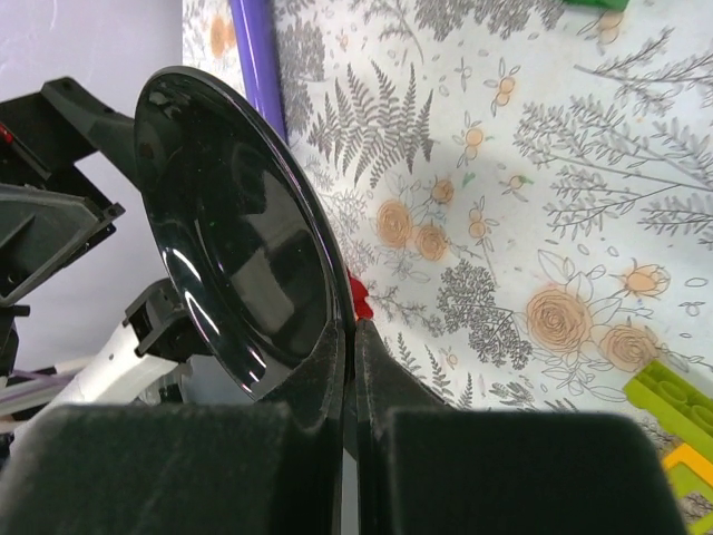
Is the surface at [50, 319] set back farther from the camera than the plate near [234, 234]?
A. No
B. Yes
B
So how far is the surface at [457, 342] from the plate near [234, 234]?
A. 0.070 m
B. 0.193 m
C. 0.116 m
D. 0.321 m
B
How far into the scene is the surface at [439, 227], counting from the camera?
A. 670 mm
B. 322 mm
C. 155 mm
B
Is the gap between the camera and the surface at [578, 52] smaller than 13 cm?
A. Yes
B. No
B
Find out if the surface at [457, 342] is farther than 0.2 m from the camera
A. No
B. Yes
B
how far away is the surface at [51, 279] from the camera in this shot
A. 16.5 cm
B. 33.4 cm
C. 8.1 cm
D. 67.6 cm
D
